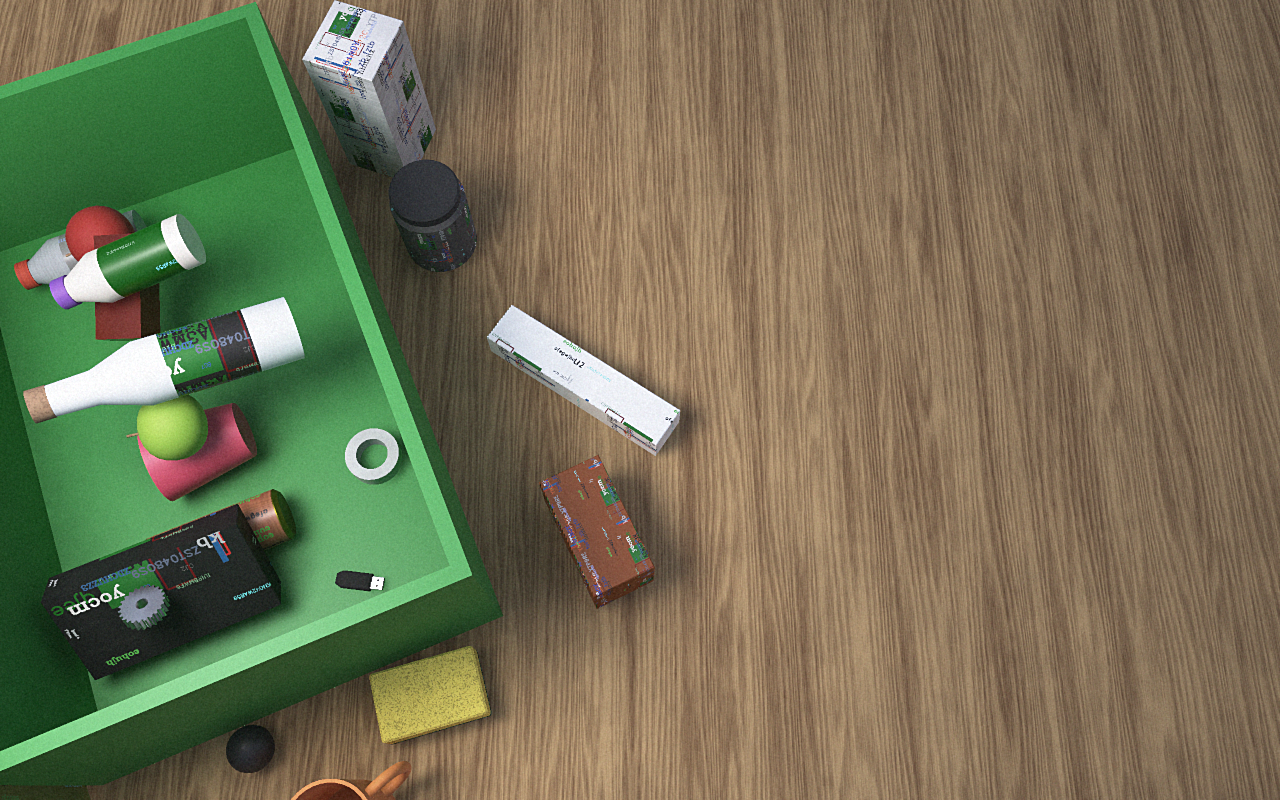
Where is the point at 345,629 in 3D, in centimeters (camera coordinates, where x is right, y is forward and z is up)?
(-23.1, 86.2, -18.0)

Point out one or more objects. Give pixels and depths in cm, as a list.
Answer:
- ball (250, 749): 99.6 cm
- cup (210, 459): 106.3 cm

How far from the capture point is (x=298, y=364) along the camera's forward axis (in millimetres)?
1162

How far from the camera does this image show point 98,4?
131.8 cm

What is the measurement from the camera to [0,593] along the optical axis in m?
0.950

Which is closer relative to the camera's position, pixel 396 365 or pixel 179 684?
pixel 179 684

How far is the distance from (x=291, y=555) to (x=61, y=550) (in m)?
0.229

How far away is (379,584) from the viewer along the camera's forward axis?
1.080 meters

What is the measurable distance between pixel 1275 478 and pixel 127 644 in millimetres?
1142

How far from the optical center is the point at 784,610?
3.549 ft

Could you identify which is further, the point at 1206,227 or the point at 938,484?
the point at 1206,227

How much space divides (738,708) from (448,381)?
0.446 m

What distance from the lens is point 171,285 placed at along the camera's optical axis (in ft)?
3.911

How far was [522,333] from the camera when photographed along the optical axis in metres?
1.136

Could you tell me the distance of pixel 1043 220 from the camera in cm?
122.7

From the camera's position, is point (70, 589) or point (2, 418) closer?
point (70, 589)

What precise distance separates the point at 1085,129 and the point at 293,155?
35.73 inches

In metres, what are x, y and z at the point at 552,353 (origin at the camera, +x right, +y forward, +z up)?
(-0.090, 1.129, 0.048)
